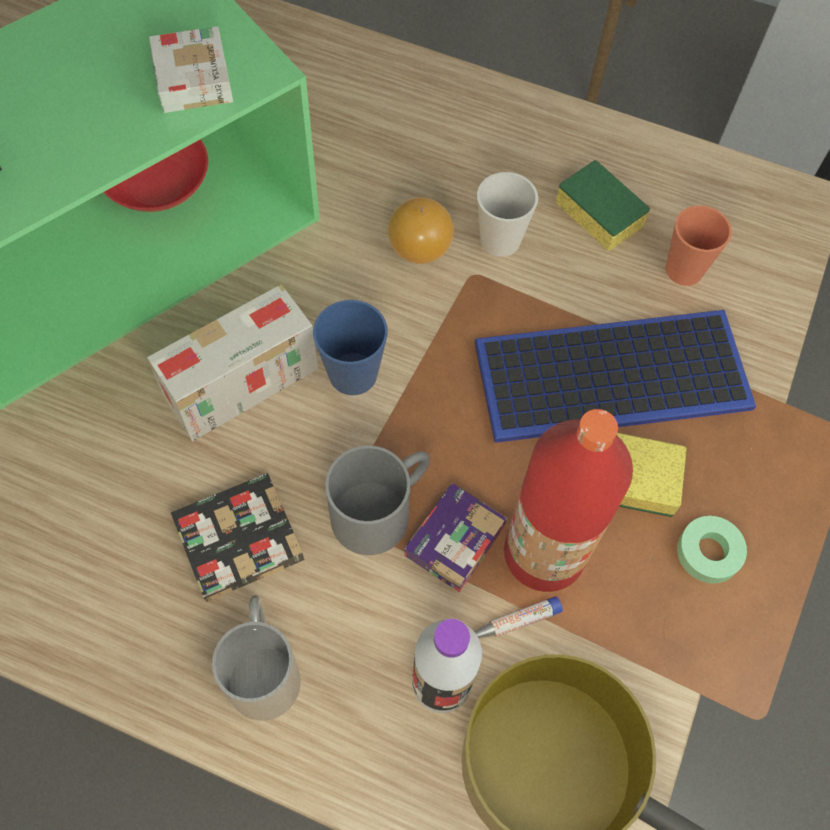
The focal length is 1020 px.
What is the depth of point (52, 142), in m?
1.012
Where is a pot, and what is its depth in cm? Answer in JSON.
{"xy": [562, 751], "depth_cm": 99.8}
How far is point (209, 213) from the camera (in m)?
1.267
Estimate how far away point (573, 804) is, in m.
0.977
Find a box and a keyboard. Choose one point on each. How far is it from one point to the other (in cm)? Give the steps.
Box: at (190, 69), depth ≈ 102.1 cm
Keyboard: at (612, 373), depth ≈ 116.9 cm
Gap in the image plane ≈ 53.9 cm
Depth gap = 116.9 − 102.1 = 14.8 cm
Total distance = √(gap in the image plane² + depth gap²) = √(53.9² + 14.8²) = 55.9 cm
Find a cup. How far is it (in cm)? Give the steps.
Position in the image: (351, 342)
Edge pixels: (338, 301), (372, 386)
Apparent size = √((372 − 338)² + (386 − 301)²) = 92 px
Actual size ≈ 10.3 cm
Depth = focal length × actual size / apparent size = 1020 × 10.3 / 92 = 114.2 cm
